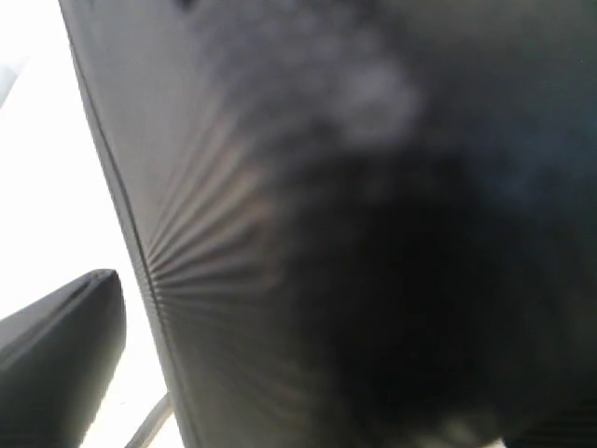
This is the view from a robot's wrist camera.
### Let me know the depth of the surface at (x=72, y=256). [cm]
Looks like 33.8 centimetres.

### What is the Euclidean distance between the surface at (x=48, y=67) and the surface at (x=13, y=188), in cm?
About 11.9 centimetres, straight-line.

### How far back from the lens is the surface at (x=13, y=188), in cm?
It's about 40.9 centimetres away.

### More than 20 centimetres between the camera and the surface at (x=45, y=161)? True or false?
True

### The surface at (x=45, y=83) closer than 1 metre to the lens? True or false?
True

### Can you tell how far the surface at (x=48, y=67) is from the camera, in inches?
Close to 17.3 inches.

